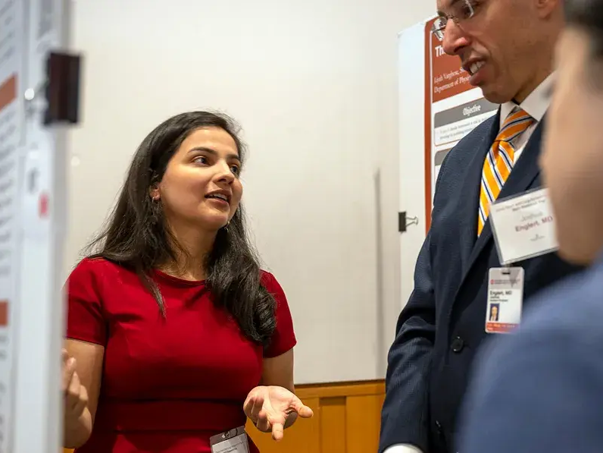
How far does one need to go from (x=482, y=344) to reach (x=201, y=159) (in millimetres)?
1159

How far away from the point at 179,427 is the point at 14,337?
3.72 feet

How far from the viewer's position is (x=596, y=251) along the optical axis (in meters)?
0.58

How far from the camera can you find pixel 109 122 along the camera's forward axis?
259 cm

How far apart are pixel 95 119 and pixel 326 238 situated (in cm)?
104

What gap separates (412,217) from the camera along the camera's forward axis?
2695mm

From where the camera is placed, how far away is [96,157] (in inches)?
101

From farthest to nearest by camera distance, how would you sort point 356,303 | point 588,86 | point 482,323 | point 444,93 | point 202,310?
point 356,303 → point 444,93 → point 202,310 → point 482,323 → point 588,86

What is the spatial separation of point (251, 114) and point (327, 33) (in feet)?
1.75

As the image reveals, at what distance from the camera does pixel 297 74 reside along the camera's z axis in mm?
2974

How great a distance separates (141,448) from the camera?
169 centimetres

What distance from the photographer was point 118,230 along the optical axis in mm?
2029

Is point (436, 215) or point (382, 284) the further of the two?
point (382, 284)

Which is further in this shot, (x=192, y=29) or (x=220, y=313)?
(x=192, y=29)

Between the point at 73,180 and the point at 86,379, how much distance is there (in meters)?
1.02

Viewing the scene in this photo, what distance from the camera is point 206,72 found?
2.79 metres

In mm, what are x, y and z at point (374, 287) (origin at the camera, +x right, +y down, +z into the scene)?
(320, 265, 3044)

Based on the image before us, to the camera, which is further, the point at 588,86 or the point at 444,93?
the point at 444,93

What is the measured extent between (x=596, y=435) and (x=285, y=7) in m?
2.83

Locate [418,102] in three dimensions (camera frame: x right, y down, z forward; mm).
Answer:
(452, -480, 2682)

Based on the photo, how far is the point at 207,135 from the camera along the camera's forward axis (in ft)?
6.85

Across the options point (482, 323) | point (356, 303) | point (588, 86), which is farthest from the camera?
point (356, 303)

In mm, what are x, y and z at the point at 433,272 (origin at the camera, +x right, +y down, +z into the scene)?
(250, 87, 1312)
